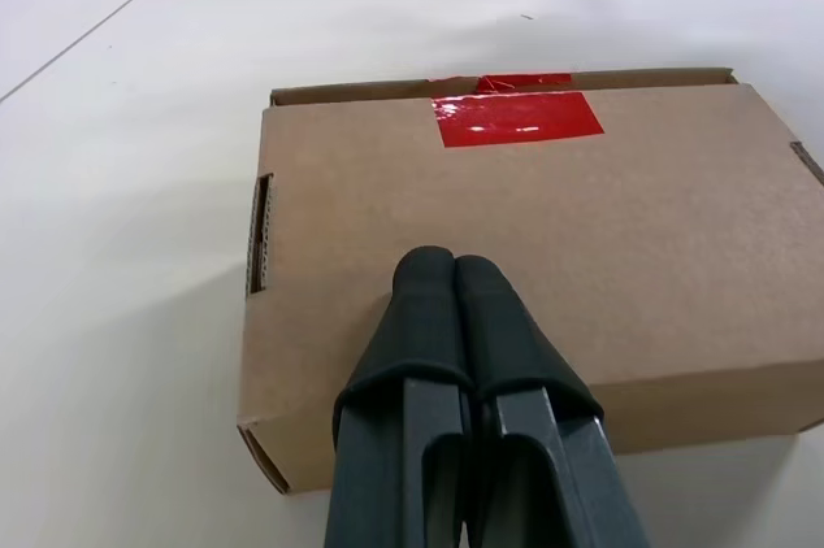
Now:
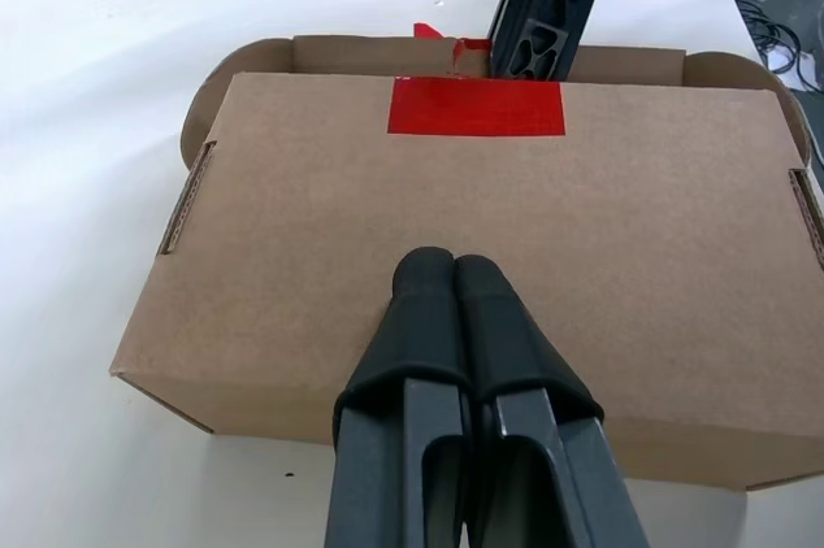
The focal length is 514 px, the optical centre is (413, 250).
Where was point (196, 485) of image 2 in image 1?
hidden
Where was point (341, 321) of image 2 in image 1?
hidden
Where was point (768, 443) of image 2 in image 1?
on the gripper
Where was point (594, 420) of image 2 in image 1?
on the gripper
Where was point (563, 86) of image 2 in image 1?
moved
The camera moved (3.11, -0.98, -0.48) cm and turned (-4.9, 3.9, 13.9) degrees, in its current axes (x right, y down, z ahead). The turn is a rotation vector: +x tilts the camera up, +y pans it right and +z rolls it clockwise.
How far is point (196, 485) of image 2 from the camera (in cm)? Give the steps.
In image 1: hidden, so can't triangulate
Depth ≈ 14.8 cm
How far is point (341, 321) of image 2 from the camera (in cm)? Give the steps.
In image 1: hidden, so can't triangulate
Depth ≈ 9.8 cm
